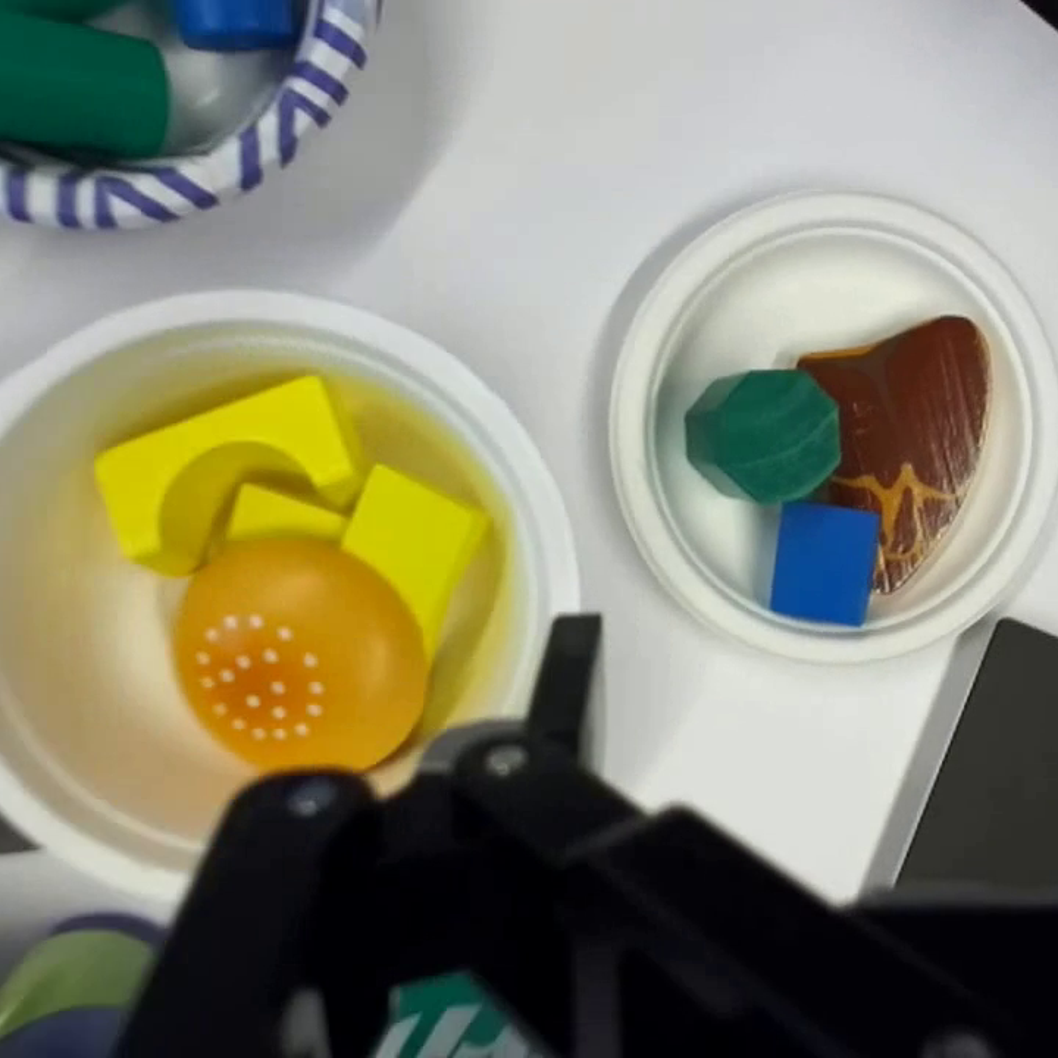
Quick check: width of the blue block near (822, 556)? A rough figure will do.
3 centimetres
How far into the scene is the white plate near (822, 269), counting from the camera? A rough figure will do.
34 centimetres
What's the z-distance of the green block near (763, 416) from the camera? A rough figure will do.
31 centimetres
